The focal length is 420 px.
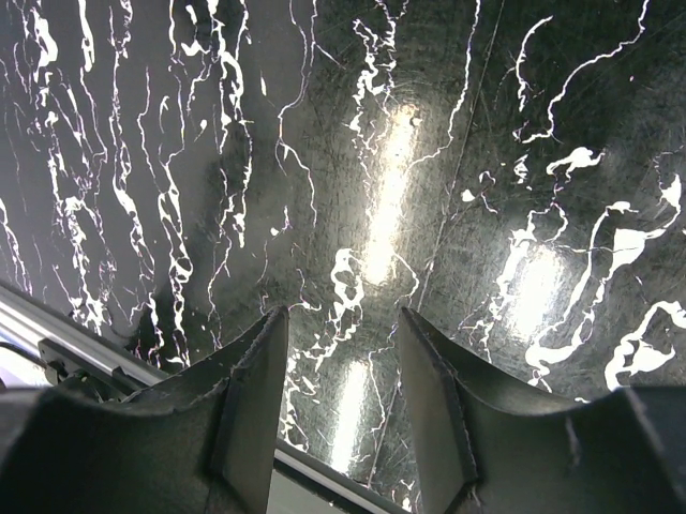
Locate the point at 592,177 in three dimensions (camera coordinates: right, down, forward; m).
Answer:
(0.116, -0.040, 0.197)

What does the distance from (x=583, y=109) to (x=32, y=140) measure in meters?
0.457

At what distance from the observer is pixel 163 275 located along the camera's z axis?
0.373 m

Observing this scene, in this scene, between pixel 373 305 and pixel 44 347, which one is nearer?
pixel 373 305

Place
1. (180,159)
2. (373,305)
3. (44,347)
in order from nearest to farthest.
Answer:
(373,305) → (180,159) → (44,347)

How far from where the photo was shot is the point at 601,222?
0.662 feet

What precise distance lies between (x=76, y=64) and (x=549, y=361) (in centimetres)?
40.6

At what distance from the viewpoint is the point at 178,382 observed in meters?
0.082

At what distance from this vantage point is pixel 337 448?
34.5 cm

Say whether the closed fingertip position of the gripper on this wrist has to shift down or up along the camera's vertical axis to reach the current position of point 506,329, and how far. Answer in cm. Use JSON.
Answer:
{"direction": "down", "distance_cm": 2.0}

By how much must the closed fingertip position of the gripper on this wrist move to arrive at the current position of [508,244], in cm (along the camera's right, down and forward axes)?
(8.9, -2.8, 7.7)

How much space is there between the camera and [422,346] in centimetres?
10.7

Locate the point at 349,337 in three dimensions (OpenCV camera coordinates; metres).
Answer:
(0.002, 0.054, 0.298)

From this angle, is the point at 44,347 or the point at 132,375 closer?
the point at 132,375

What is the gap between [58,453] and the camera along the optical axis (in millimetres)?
37

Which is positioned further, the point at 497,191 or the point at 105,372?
the point at 105,372

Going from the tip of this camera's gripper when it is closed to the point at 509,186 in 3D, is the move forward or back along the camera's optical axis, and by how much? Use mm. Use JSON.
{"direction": "forward", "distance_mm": 67}

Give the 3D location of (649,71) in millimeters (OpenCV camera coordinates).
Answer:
(127, -80, 175)

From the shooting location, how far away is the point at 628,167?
0.622 feet

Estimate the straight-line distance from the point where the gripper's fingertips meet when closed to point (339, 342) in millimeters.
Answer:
160

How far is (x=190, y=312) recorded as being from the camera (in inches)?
14.66

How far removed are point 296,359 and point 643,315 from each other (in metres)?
0.230

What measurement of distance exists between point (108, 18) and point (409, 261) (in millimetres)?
278

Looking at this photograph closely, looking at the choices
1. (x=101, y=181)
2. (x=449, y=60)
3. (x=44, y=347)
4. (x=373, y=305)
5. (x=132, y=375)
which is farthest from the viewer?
(x=44, y=347)

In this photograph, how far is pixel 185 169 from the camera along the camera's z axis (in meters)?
0.316

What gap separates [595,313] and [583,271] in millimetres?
24

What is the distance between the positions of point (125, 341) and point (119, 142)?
0.212 meters
